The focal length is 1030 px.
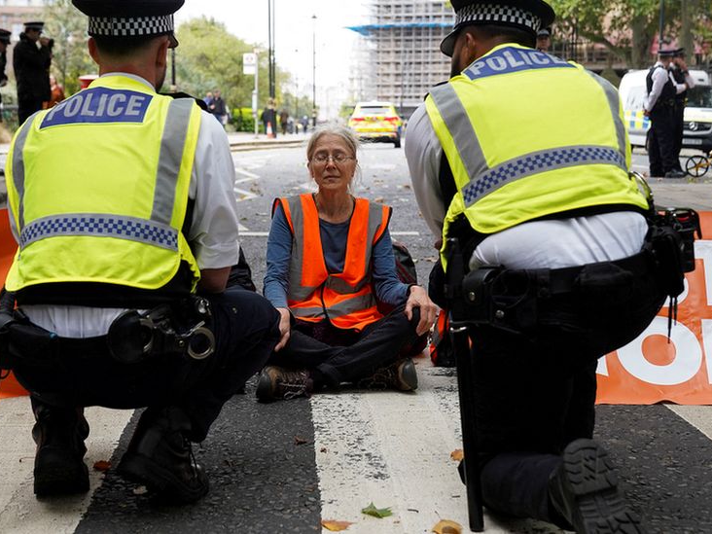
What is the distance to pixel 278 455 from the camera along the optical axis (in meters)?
4.05

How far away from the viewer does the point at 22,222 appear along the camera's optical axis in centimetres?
320

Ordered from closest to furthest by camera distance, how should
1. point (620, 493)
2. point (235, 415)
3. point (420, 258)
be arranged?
point (620, 493) < point (235, 415) < point (420, 258)

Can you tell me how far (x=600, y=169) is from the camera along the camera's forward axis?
9.72 feet

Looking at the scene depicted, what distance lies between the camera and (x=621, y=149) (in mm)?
3079

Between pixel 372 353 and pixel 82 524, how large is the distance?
194 cm

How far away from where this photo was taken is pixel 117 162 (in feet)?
10.1

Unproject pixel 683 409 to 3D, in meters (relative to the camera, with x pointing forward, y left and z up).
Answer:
(4.66, -1.47, -0.64)

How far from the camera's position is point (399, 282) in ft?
17.2

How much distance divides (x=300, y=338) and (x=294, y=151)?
91.1 feet

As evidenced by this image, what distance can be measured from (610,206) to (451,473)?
131cm

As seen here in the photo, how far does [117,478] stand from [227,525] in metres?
0.62

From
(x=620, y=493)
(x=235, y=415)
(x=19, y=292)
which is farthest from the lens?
(x=235, y=415)

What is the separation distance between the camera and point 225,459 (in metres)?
4.00

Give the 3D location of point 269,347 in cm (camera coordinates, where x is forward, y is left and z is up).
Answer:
(367, 31, -29)

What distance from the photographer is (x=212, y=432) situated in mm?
4373

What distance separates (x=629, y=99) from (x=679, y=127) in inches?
441

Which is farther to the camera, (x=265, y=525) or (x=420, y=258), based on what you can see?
(x=420, y=258)

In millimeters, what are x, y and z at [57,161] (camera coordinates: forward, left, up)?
(3105, 900, 317)

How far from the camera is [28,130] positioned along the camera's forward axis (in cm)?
326

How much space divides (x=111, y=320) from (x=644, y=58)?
58729 mm

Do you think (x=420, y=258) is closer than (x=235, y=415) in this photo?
No

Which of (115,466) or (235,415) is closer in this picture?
(115,466)
